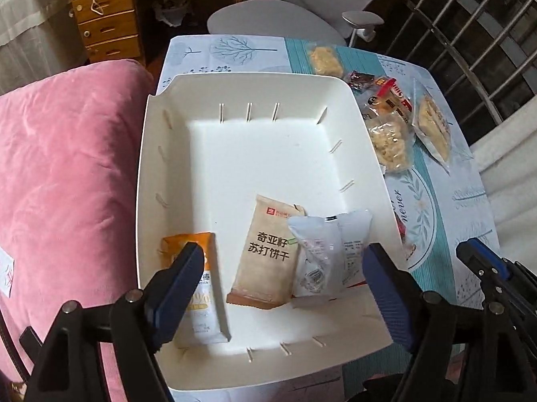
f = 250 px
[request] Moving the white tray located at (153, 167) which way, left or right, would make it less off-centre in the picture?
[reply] Right
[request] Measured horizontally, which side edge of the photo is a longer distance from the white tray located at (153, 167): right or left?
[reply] Right
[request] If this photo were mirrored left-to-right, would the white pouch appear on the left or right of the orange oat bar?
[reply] Left
